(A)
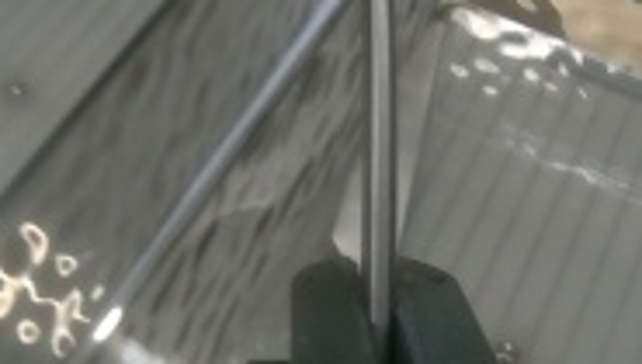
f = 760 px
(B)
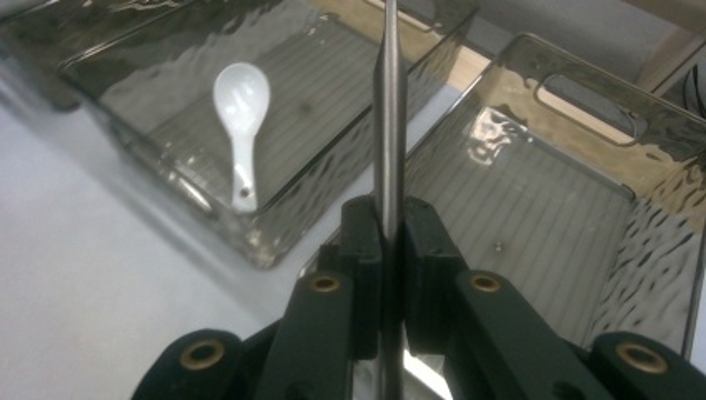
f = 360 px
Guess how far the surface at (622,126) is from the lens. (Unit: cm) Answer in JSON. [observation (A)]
{"estimate_cm": 27.0}
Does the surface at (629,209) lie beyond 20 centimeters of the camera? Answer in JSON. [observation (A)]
{"estimate": true}
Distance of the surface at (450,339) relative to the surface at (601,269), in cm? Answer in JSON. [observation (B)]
{"estimate_cm": 24.7}
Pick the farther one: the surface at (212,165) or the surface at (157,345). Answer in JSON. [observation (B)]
{"estimate": "surface at (212,165)"}
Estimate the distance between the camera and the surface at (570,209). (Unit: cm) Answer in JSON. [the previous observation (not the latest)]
{"estimate_cm": 25.0}
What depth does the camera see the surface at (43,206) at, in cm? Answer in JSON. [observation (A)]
{"estimate_cm": 17.1}
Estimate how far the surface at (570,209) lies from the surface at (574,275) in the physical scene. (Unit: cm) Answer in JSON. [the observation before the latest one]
{"estimate_cm": 2.4}
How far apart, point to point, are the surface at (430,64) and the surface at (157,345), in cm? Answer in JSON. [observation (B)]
{"estimate_cm": 25.4}
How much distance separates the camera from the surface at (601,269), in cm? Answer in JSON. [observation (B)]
{"estimate_cm": 25.9}
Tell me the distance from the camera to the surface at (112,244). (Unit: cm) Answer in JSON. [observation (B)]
{"estimate_cm": 23.1}
